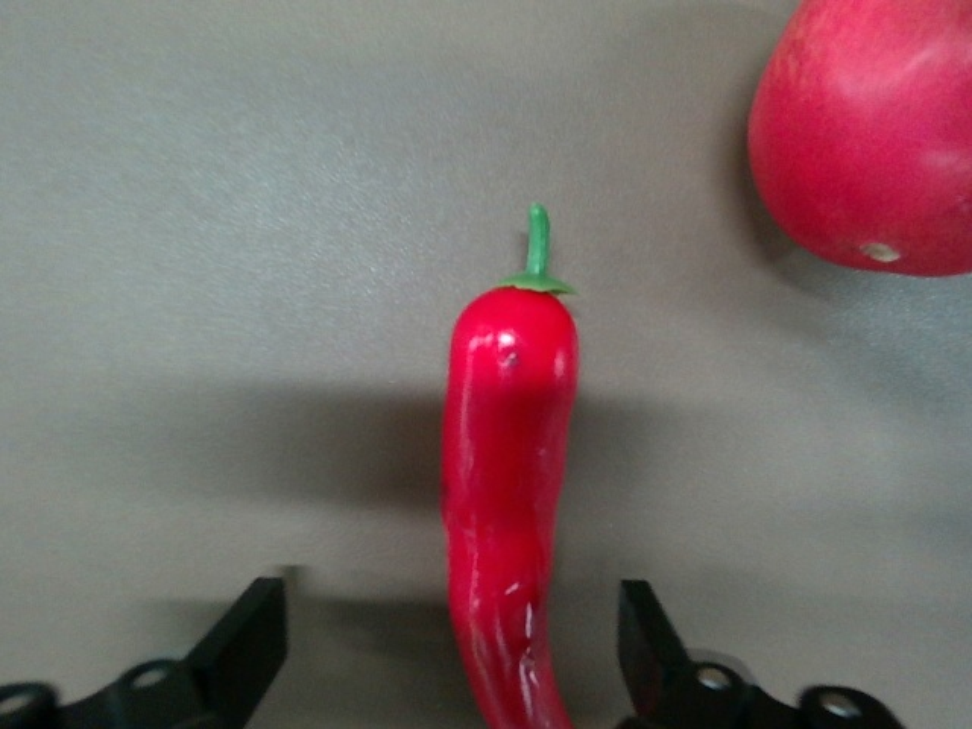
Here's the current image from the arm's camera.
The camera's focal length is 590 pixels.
Query: State the lateral offset of the red chili pepper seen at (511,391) with respect to the gripper tips.
Result: 1.5 centimetres to the right
Query: need the TCP aimed at the red chili pepper, camera frame up or down?
Result: up
